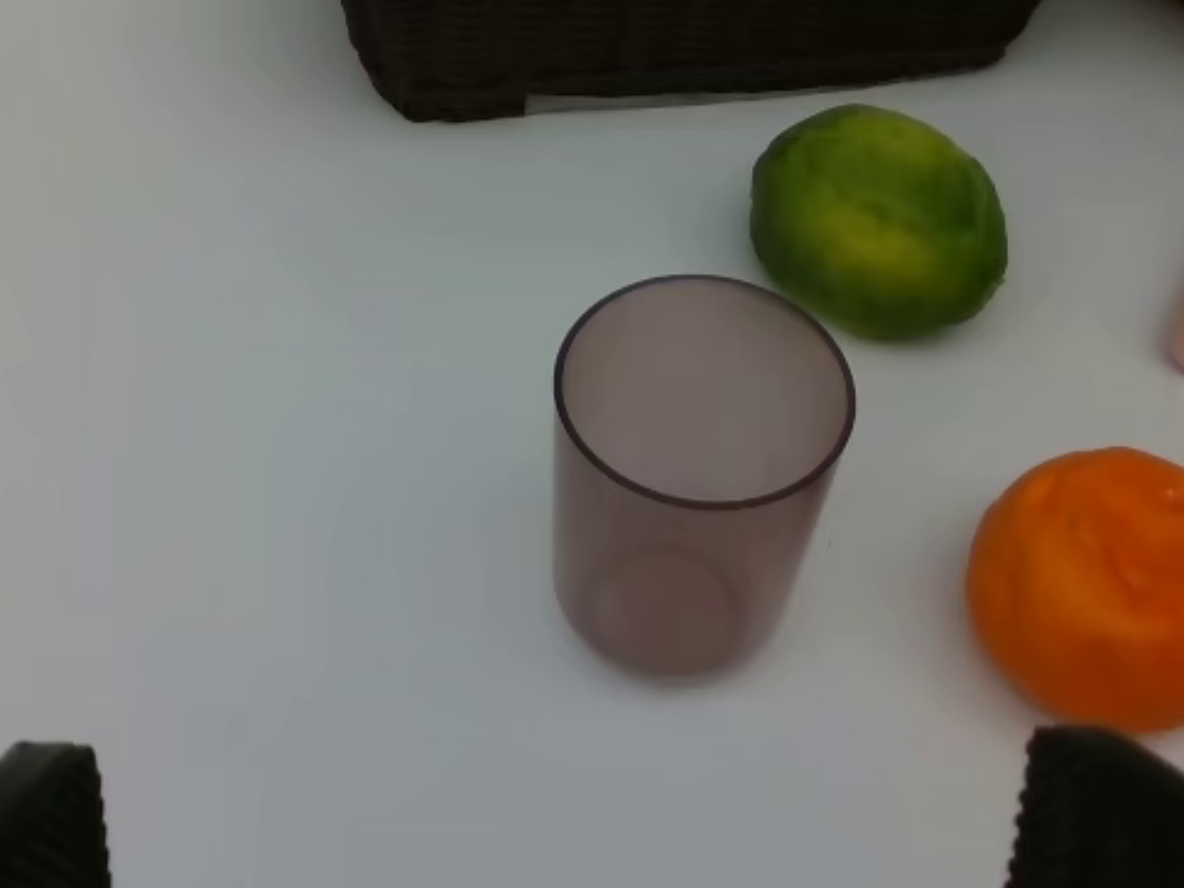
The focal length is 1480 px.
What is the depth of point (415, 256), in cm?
48.0
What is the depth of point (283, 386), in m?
0.446
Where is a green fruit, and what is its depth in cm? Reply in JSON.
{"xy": [878, 224], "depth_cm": 43.3}
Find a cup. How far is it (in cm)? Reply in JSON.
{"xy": [704, 391], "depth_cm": 35.9}
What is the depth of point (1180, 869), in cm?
9.6
